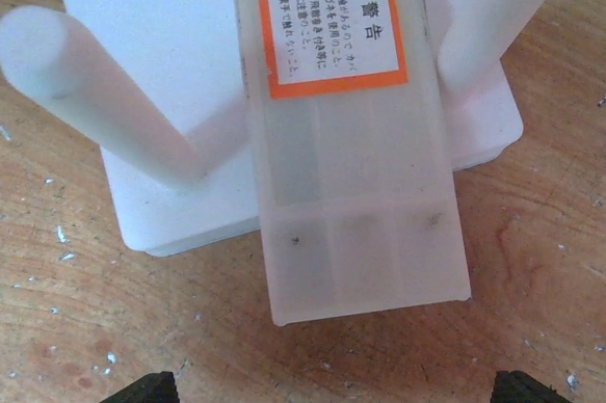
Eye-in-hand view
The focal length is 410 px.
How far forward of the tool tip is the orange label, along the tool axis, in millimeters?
around 41 millimeters

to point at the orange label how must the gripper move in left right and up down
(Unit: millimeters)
left: 2 millimeters, up: 75 millimeters

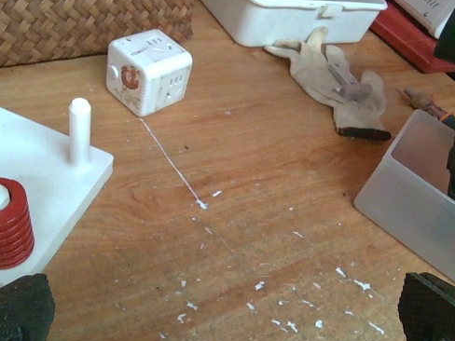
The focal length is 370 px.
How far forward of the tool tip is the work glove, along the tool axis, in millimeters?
around 377 millimeters

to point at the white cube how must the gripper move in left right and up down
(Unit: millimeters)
left: 66 millimeters, up: 13 millimeters

